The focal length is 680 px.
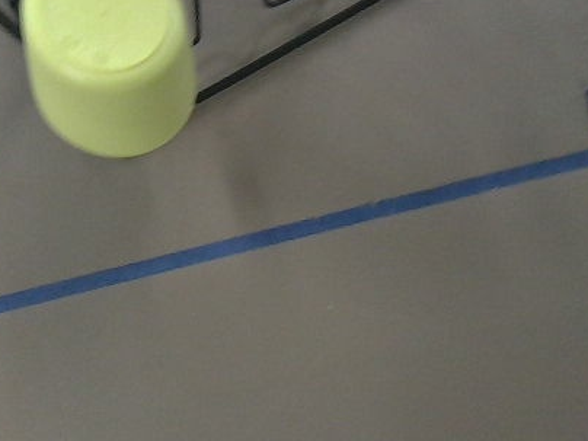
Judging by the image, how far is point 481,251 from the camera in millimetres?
389

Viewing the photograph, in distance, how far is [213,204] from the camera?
1.294ft

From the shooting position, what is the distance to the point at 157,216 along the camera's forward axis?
0.395 meters

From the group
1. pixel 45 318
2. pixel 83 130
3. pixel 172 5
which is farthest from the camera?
pixel 45 318

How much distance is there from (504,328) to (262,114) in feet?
0.603

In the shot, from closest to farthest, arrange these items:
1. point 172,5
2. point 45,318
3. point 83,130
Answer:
point 172,5
point 83,130
point 45,318

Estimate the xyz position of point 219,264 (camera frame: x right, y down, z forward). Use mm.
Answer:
(-44, 25, 391)

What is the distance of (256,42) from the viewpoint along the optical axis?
1.305 ft

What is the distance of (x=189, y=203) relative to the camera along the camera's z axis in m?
0.395

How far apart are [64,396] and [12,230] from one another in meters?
0.103

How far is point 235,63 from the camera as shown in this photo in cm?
39.7

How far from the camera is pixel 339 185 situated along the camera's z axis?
1.293 ft

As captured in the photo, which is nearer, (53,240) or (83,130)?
(83,130)

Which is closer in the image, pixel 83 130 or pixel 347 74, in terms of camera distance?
pixel 83 130

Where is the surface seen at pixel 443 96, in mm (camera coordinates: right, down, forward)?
(86, -71, 398)

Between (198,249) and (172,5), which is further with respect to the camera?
(198,249)

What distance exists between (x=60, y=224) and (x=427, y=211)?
0.214 m

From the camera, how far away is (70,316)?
1.279ft

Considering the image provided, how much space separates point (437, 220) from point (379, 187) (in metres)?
0.038

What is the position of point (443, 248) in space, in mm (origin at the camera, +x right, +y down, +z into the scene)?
(85, 16, 389)

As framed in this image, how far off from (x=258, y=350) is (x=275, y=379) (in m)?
0.019

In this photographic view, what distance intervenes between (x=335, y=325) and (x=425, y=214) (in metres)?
0.081

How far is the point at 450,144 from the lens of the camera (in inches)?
15.56
